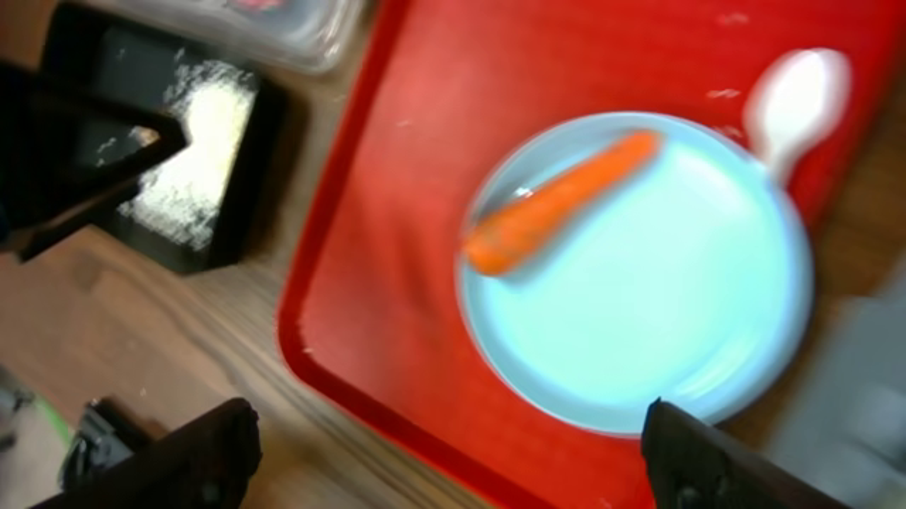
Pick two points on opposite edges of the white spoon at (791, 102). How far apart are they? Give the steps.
Physical size ≈ 4.8 cm
Edges: (761, 76), (829, 135)
Apparent size = √((829 - 761)² + (135 - 76)²) = 90 px
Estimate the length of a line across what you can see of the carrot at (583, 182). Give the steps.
Physical size ≈ 13.5 cm
Edges: (471, 263), (655, 132)
Apparent size = √((655 - 471)² + (263 - 132)²) = 226 px
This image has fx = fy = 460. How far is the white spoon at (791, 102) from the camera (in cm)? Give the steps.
Depth = focal length · physical size / apparent size = 460 · 4.8 / 90 = 24.5 cm
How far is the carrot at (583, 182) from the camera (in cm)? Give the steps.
Depth = focal length · physical size / apparent size = 460 · 13.5 / 226 = 27.5 cm
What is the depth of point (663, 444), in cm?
8.6
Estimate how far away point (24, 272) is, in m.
0.50
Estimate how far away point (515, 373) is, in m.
0.30
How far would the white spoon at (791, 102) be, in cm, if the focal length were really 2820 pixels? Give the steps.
Depth = focal length · physical size / apparent size = 2820 · 4.8 / 90 = 150.4 cm
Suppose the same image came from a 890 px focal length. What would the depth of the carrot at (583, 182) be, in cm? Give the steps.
Depth = focal length · physical size / apparent size = 890 · 13.5 / 226 = 53.2 cm
